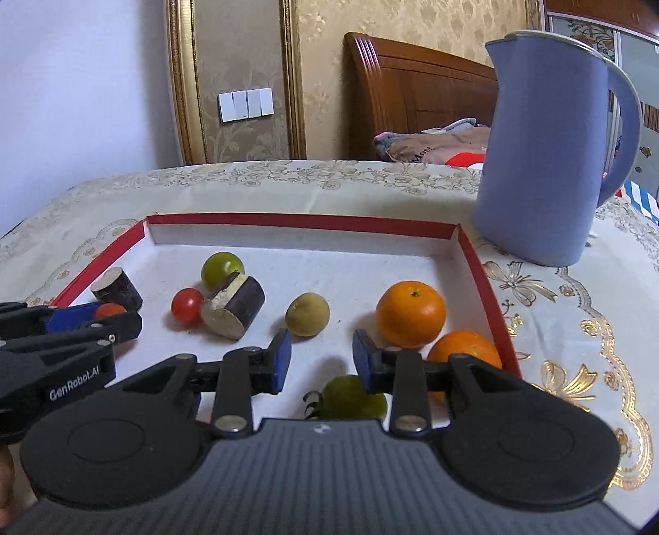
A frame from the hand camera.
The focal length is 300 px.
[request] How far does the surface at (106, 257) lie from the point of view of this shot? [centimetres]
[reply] The surface at (106, 257) sits 24.3 centimetres from the camera.
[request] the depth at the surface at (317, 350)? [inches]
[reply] In this image, the depth of the surface at (317, 350) is roughly 7.4 inches.
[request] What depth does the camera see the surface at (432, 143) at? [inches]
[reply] The surface at (432, 143) appears at a camera distance of 38.3 inches.
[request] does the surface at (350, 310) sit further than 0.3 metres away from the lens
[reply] no
